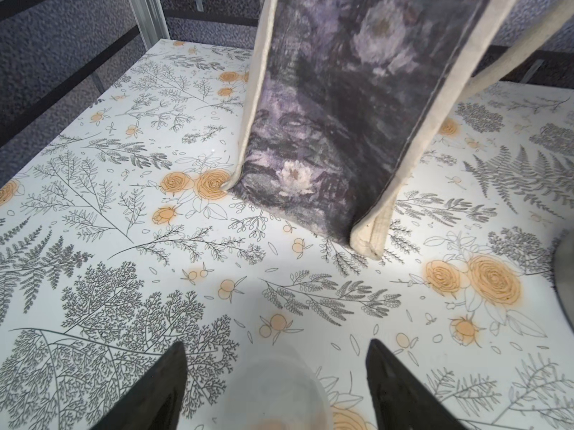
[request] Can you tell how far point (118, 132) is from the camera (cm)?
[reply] 28.2 cm.
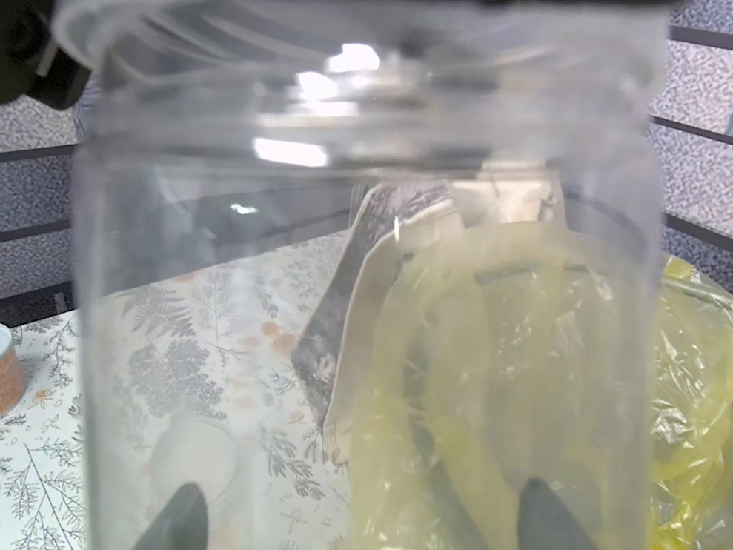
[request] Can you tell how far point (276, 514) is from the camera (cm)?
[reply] 9.7 cm.
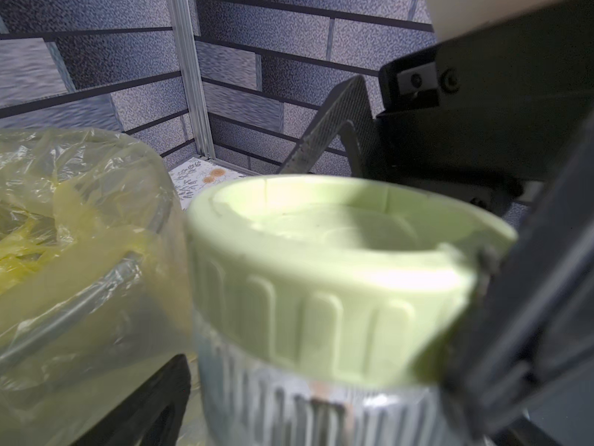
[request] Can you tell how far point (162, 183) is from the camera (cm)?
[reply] 20.4 cm.
